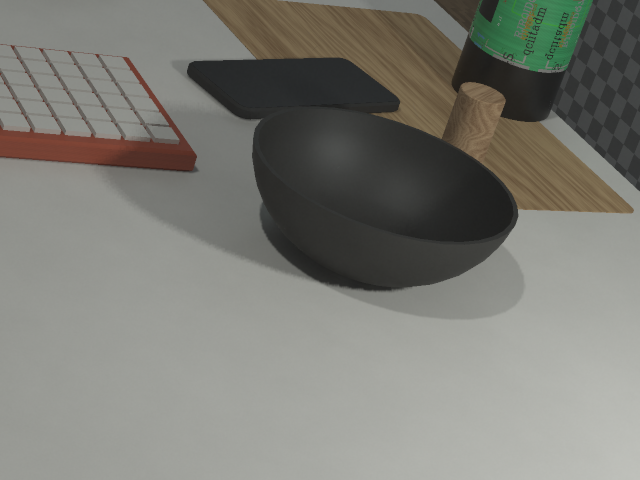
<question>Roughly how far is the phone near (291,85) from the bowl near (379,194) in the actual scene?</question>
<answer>around 0.16 m</answer>
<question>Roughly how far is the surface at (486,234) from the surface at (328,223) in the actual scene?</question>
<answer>around 0.13 m</answer>
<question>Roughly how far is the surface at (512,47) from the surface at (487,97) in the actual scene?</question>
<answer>around 0.20 m</answer>
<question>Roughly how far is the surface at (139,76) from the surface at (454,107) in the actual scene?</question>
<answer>around 0.20 m</answer>
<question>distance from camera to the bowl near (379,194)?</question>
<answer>around 1.23 m</answer>
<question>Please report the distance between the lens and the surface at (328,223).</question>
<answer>around 1.10 m</answer>
